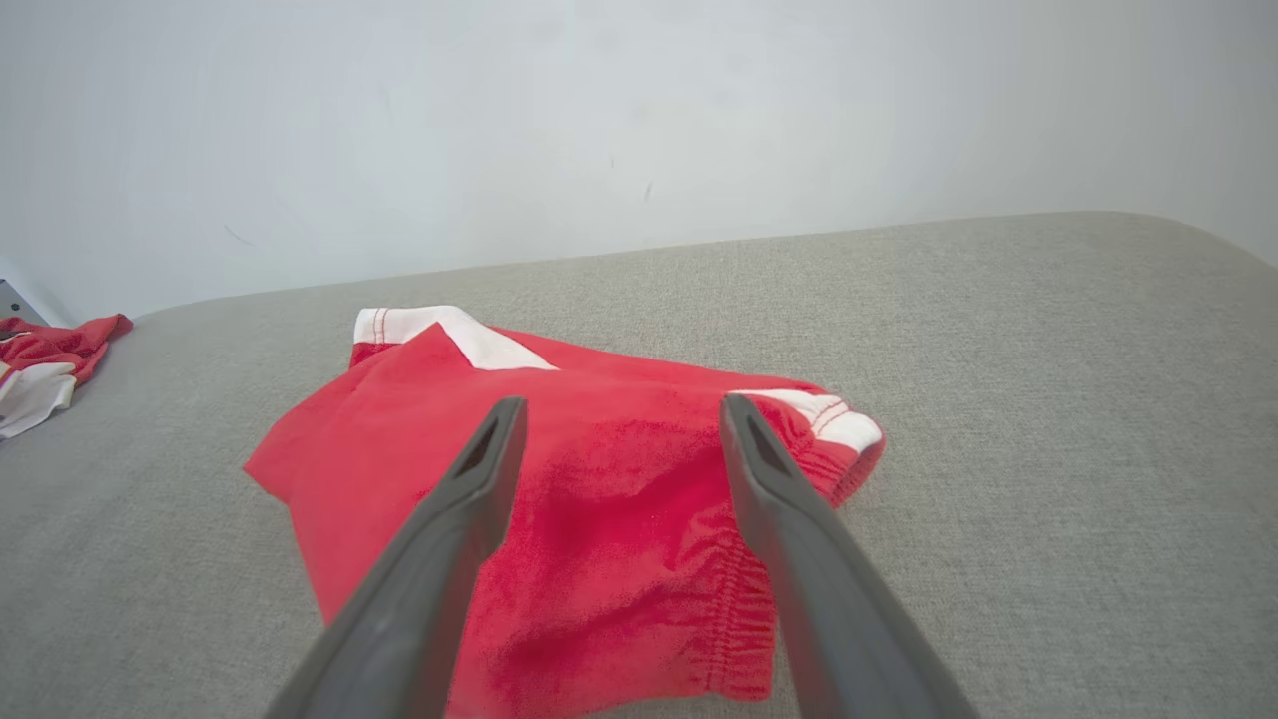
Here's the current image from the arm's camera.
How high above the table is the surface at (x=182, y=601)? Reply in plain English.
Its height is 0.0 inches.
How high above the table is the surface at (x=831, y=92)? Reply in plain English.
It's 2.1 inches up.
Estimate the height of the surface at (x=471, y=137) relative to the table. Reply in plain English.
Its height is 2.2 inches.
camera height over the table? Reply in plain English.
The camera is at 6.4 inches.
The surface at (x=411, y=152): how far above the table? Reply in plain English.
Its height is 2.0 inches.
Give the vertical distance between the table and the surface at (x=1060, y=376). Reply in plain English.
It's 0.0 inches up.
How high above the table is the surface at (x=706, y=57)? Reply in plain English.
Its height is 3.7 inches.
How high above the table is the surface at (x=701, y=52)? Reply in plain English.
Its height is 3.9 inches.
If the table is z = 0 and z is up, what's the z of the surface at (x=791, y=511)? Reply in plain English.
Its height is 3.6 inches.
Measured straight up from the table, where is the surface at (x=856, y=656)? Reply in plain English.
It's 3.8 inches up.
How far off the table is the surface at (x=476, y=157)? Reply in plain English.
It's 1.4 inches up.
